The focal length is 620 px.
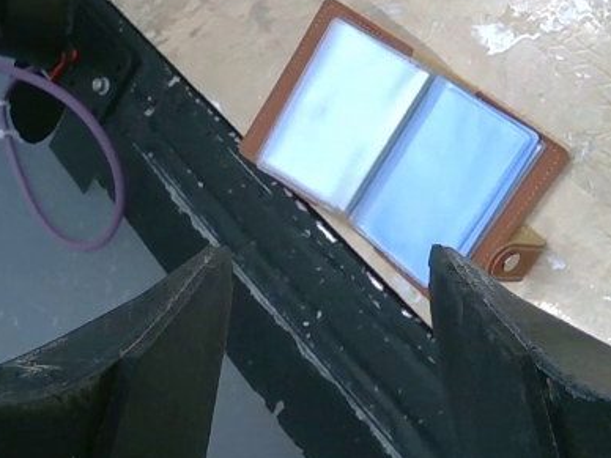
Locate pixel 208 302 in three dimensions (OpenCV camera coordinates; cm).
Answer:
(-1.9, 1.4, 12.5)

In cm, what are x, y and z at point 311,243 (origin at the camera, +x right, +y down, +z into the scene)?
(0.4, 0.8, 37.4)

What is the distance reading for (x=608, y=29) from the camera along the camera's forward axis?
275 mm

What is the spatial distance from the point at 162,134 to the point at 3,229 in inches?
8.40

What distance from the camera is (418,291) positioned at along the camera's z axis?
33.6cm

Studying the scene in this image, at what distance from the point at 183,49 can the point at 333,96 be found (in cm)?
15.8

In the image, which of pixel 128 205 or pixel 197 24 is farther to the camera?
pixel 128 205

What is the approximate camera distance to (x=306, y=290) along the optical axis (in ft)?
1.23

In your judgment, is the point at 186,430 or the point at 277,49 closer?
the point at 186,430

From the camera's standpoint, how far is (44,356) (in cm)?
8.5

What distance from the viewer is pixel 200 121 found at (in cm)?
42.6

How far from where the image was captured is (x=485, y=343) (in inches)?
3.68

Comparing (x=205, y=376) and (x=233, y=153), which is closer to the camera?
(x=205, y=376)

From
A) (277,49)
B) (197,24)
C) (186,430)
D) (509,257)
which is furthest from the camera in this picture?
(197,24)

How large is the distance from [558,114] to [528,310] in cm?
22.0

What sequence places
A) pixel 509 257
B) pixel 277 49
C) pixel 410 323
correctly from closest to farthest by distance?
pixel 509 257, pixel 410 323, pixel 277 49

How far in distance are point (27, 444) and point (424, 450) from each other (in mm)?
306

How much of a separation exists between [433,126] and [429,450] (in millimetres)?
170

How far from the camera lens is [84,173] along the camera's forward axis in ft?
1.62

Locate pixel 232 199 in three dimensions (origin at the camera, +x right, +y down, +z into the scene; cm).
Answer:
(-4.8, -2.0, 40.9)

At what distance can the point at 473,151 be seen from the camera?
1.000ft

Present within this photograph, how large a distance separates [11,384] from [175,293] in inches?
1.69

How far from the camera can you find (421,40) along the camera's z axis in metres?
0.33
